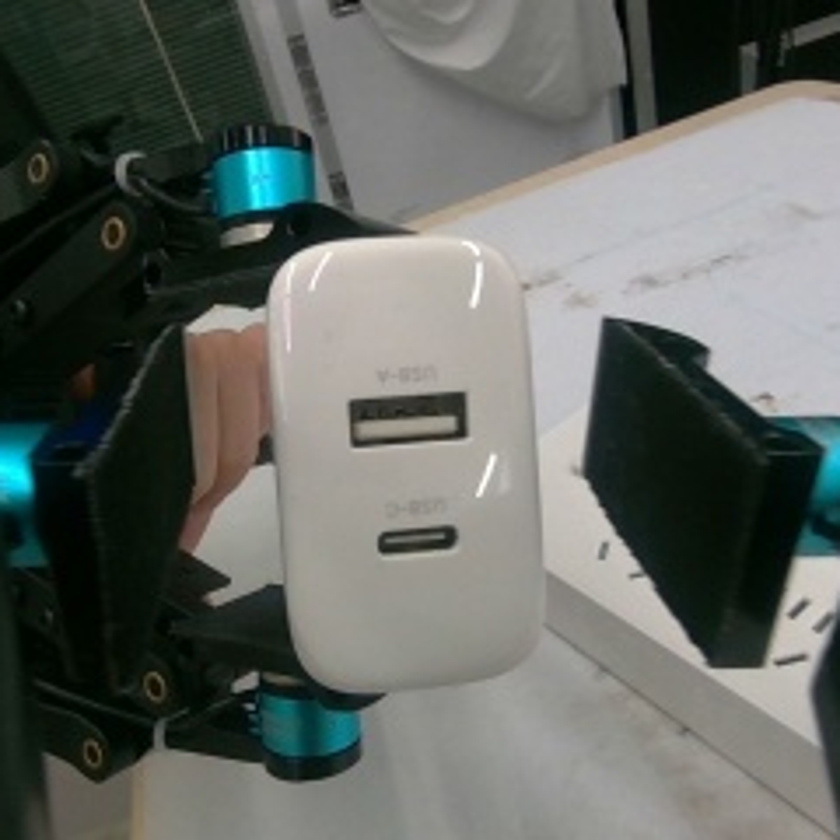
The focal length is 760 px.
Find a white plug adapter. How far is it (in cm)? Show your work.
Pixel: (400, 393)
Edge pixels: (391, 241), (420, 684)
Span in pixels = √((420 − 391)² + (684 − 241)²) = 444 px
True span ≈ 5.1 cm
Depth = focal length × true span / span in pixels = 760 × 5.1 / 444 = 8.7 cm
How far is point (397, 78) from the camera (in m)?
1.725
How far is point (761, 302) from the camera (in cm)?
35.3
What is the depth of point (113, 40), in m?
2.230
